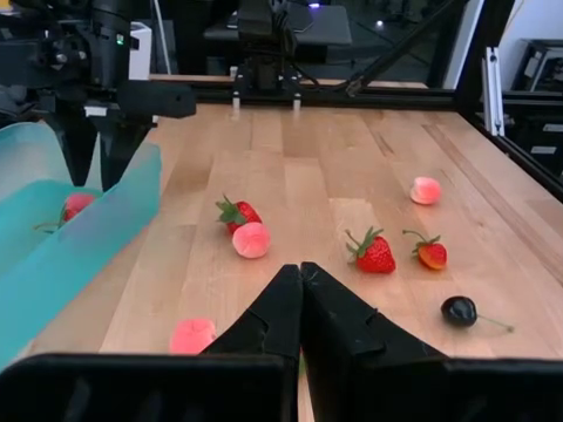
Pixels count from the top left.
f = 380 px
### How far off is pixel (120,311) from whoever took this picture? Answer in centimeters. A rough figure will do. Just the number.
29

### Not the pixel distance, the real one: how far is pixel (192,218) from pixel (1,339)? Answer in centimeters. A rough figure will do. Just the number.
20

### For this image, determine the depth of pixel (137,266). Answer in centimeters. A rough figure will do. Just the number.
33

